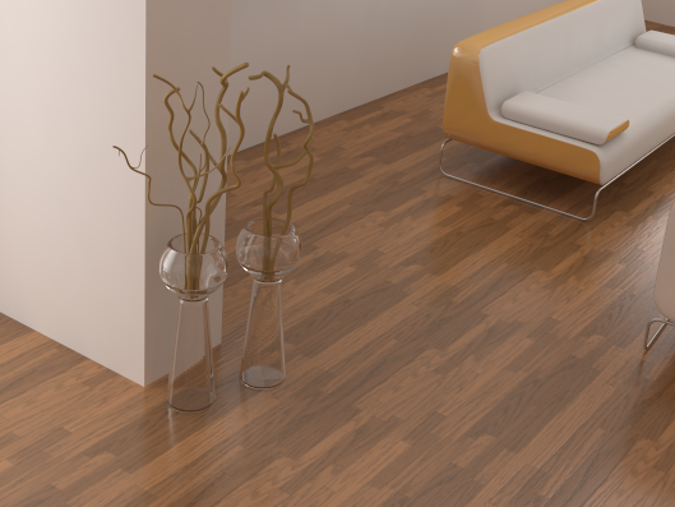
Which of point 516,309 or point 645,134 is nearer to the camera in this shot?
point 516,309

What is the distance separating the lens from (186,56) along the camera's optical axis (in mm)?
3318

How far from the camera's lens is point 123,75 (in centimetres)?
327

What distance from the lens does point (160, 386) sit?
369cm

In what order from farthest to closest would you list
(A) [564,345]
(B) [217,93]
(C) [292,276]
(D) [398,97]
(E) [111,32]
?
(D) [398,97], (C) [292,276], (A) [564,345], (B) [217,93], (E) [111,32]

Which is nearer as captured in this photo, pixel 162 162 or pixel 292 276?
pixel 162 162

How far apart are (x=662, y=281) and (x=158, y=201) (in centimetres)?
173

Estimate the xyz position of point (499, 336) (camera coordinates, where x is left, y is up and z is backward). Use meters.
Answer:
(-0.58, -0.30, -4.07)

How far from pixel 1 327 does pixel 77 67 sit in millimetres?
1038

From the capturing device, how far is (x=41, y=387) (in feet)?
12.0

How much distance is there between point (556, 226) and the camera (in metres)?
4.94

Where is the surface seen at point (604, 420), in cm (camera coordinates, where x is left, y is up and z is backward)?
(-86, -54, -364)

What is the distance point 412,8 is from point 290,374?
314 cm

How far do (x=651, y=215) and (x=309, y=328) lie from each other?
6.31ft

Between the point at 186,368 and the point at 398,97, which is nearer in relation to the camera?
the point at 186,368

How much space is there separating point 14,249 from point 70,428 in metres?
0.72

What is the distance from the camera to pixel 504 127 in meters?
5.08

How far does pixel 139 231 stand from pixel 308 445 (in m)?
0.81

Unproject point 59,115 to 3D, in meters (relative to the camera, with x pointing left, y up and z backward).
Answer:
(0.84, 0.42, -3.50)

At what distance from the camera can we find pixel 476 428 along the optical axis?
140 inches

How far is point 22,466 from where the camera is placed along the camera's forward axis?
10.8 ft

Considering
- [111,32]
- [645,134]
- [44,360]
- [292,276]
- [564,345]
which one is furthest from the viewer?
[645,134]

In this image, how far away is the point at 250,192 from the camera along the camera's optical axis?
5064 mm
